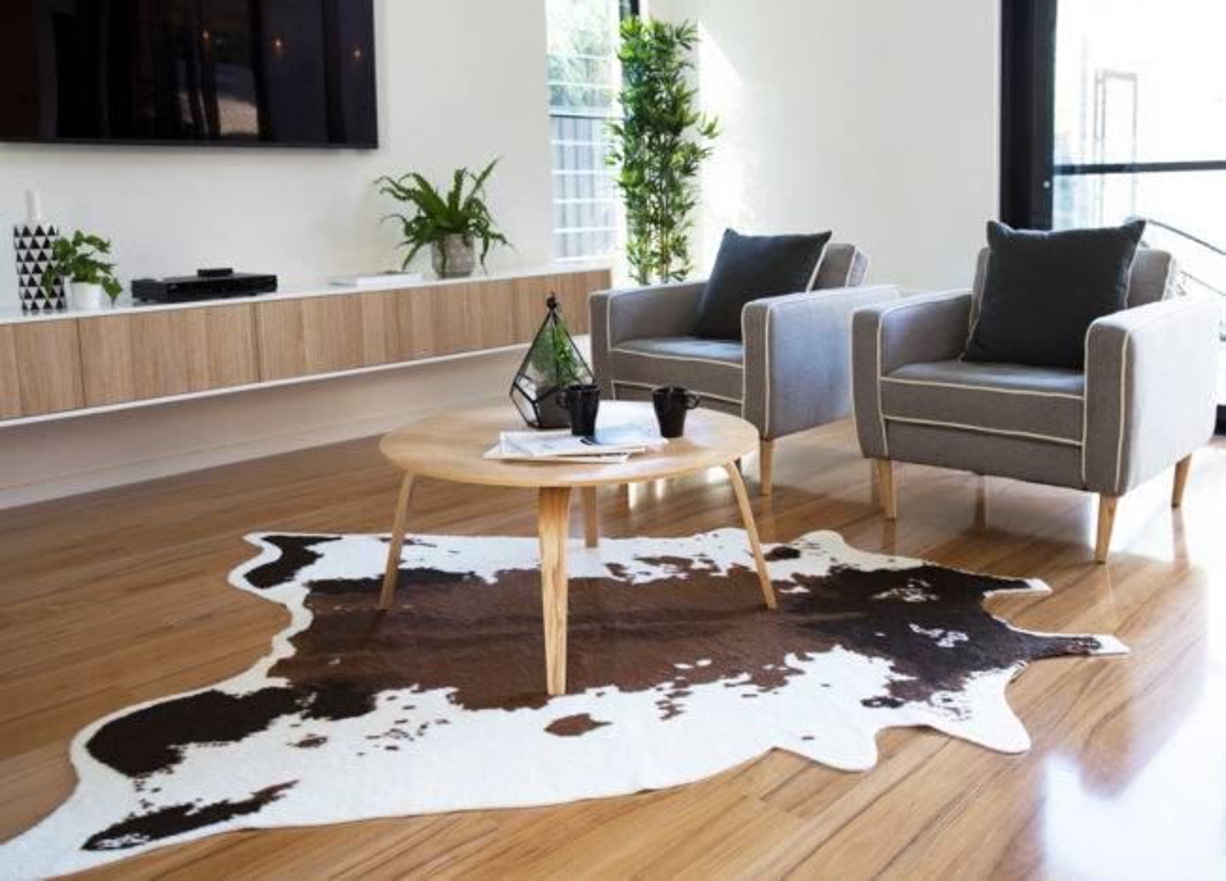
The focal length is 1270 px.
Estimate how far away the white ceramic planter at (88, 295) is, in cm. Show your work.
Edges: (65, 296), (110, 297)
Physical span ≈ 13.9 cm
Apparent span = √((110 − 65)² + (297 − 296)²) = 45 px
Depth = focal length × physical span ÷ apparent span = 1270 × 13.9 ÷ 45 = 392.3 cm
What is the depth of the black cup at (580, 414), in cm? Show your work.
Edges: (580, 383), (580, 437)
Physical span ≈ 11.8 cm
Apparent span = 437 − 383 = 54 px
Depth = focal length × physical span ÷ apparent span = 1270 × 11.8 ÷ 54 = 277.5 cm
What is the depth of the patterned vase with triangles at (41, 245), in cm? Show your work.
Edges: (32, 190), (41, 314)
Physical span ≈ 38.1 cm
Apparent span = √((41 − 32)² + (314 − 190)²) = 124 px
Depth = focal length × physical span ÷ apparent span = 1270 × 38.1 ÷ 124 = 390.2 cm
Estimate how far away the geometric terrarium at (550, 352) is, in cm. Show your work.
Edges: (560, 303), (517, 408)
Physical span ≈ 26.4 cm
Apparent span = √((560 − 517)² + (408 − 303)²) = 113 px
Depth = focal length × physical span ÷ apparent span = 1270 × 26.4 ÷ 113 = 296.7 cm
